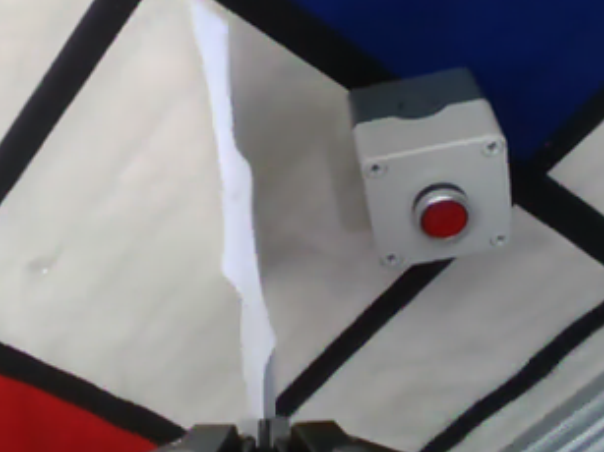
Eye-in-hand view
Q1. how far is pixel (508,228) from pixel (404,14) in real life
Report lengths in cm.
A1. 13.1 centimeters

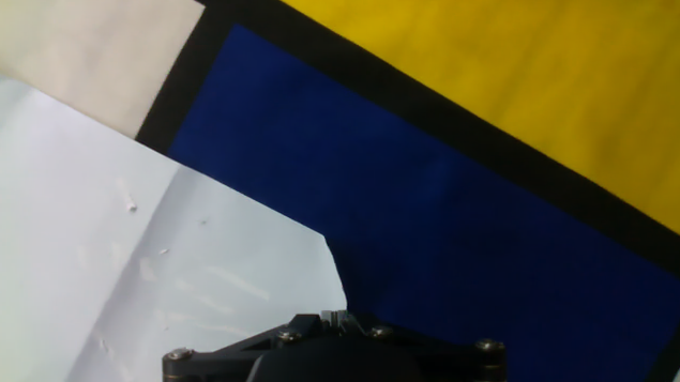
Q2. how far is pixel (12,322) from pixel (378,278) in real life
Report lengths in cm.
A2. 23.4 centimeters

